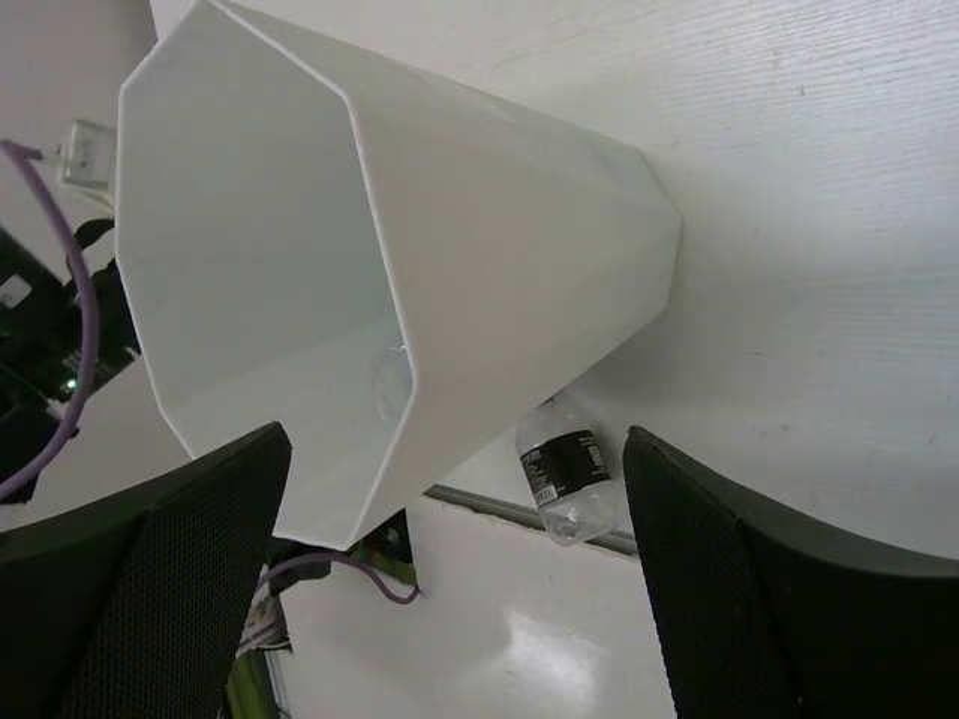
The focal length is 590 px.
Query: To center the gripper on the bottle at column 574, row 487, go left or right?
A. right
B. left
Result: A
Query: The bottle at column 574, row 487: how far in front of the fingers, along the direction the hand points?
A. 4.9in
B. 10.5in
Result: A
